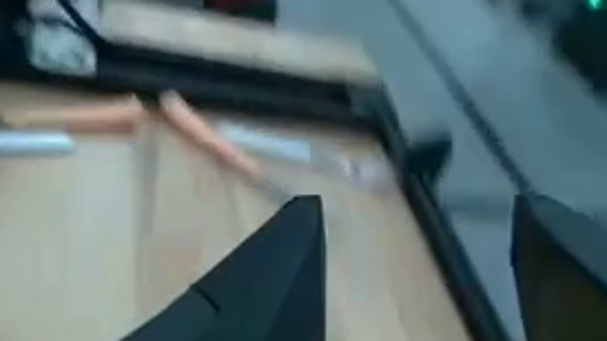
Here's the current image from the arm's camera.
> What depth does the camera see the spot at pixel (477, 286) at? Give it in centimetres. Roughly is fine. Just the number.
55
> Taking 600 cm as the threshold, is the spot at pixel (577, 173) beyond it from the camera? Reply YES or NO.
NO.
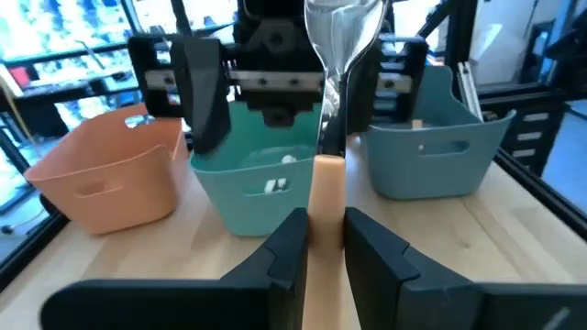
> What depth does the camera see the spot at pixel (87, 253) at? Give it in centimetres. Roughly is fine. Just the number.
43
> Taking 50 cm as the threshold, is the spot at pixel (85, 187) beyond it from the camera? Reply YES or NO.
NO.
